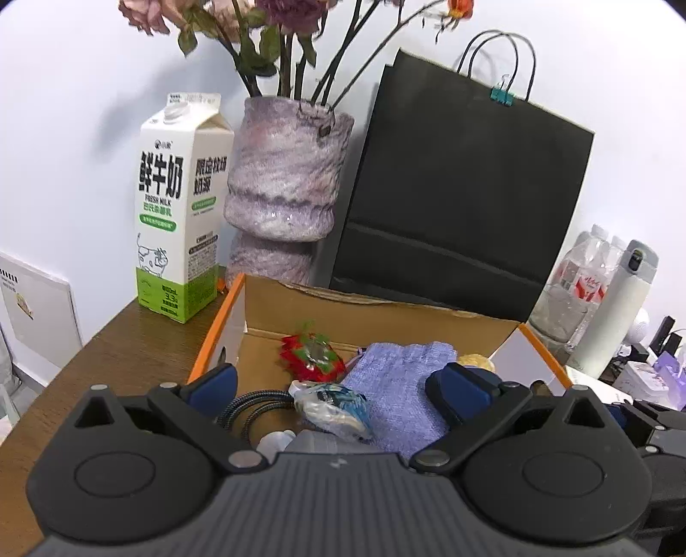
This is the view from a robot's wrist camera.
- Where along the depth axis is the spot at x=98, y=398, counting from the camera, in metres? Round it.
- approx. 0.07 m
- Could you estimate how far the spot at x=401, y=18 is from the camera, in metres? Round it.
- approx. 0.31 m
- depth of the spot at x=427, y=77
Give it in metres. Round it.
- approx. 0.27 m
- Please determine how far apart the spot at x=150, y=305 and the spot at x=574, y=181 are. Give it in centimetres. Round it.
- approx. 50 cm
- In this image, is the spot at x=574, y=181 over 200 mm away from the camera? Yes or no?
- yes
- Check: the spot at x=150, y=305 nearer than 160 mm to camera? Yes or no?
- no
